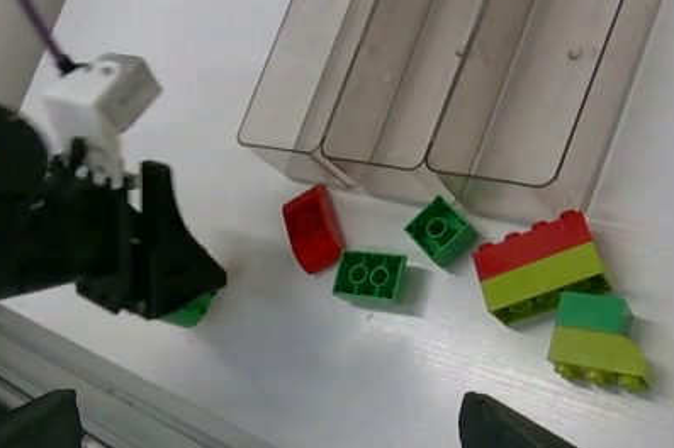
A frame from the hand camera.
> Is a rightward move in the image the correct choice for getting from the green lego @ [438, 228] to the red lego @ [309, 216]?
no
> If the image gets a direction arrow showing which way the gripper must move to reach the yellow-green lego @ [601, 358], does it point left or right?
right
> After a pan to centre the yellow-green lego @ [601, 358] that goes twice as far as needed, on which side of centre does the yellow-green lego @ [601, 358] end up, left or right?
left
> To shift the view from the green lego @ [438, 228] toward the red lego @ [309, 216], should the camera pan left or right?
left
